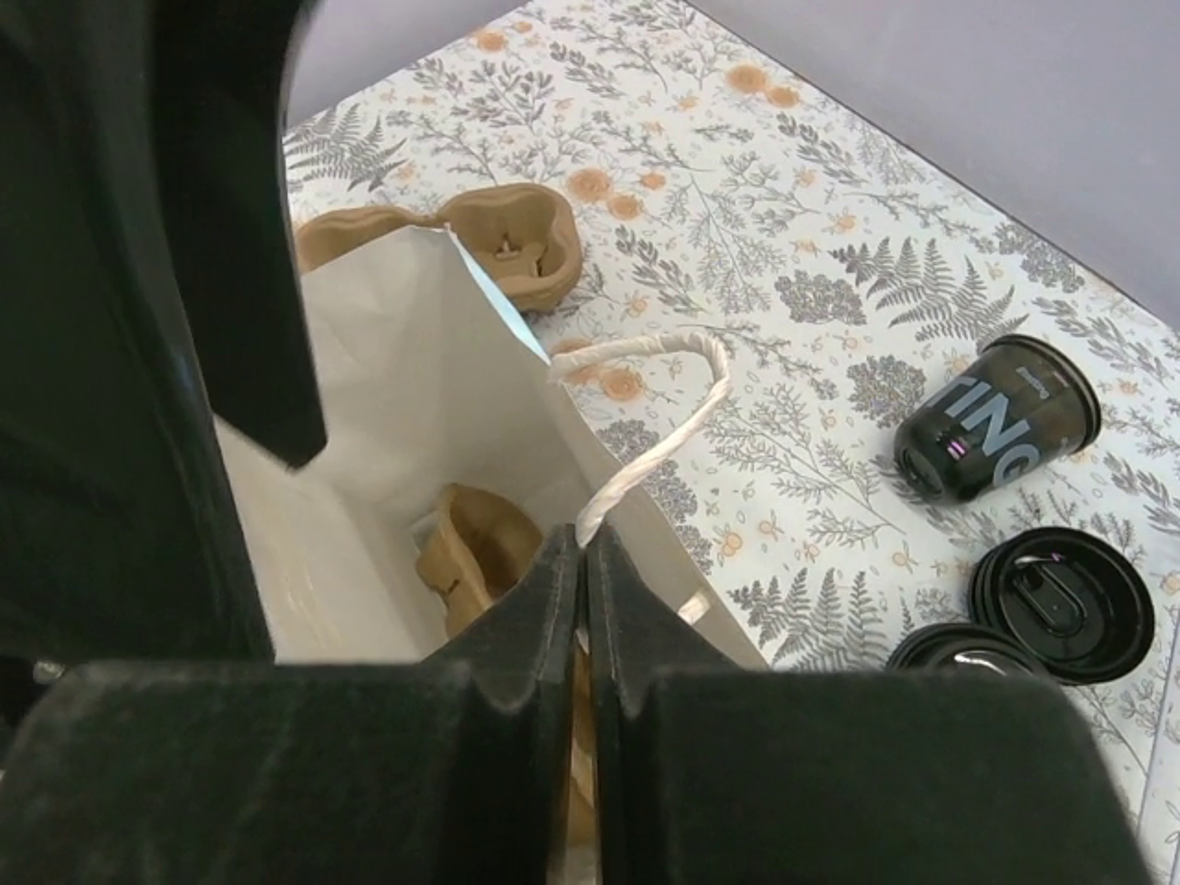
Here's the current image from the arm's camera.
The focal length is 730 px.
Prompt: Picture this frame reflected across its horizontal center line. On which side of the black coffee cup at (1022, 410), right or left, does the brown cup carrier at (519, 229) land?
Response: Left

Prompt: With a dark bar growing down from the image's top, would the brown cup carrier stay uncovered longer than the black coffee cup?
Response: No

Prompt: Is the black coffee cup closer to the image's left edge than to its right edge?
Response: No

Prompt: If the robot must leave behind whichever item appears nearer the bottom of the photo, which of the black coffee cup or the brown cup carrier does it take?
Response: The brown cup carrier

